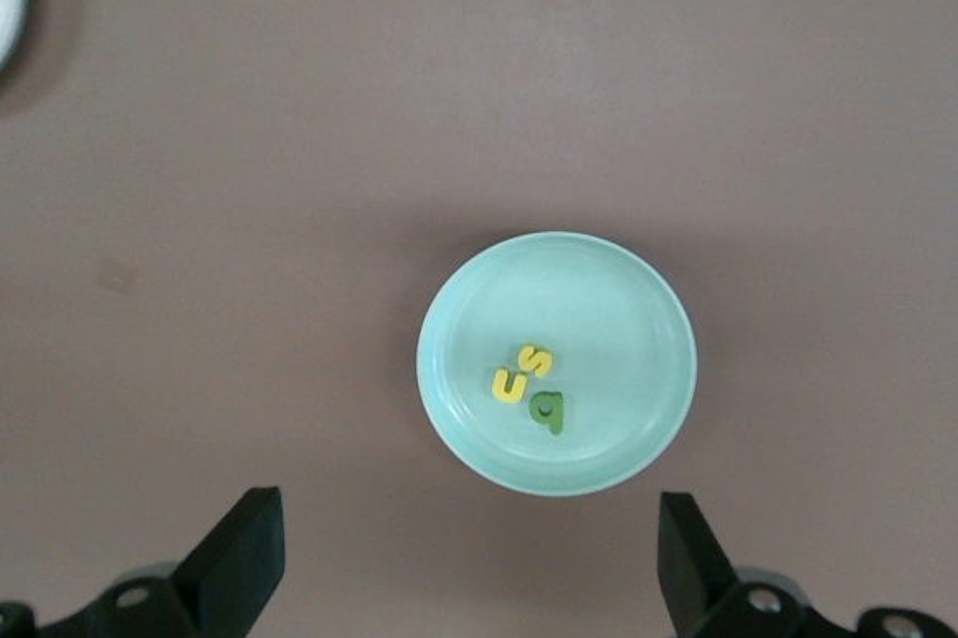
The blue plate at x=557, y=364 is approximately 8 inches in width.
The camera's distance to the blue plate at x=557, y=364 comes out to 19 inches.
